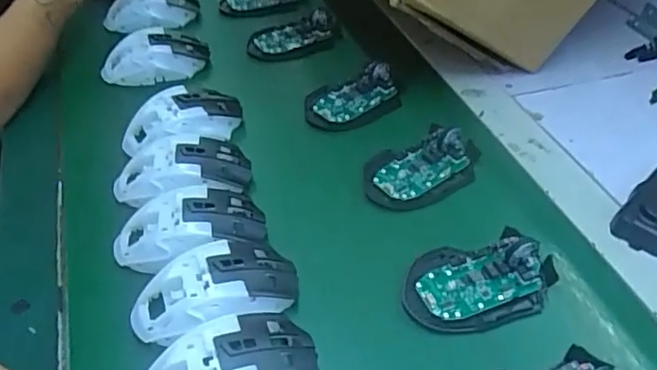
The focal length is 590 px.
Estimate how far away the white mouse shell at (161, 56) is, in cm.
66.5
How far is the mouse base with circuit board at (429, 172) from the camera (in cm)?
53.5
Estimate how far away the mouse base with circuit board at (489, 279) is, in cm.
44.2
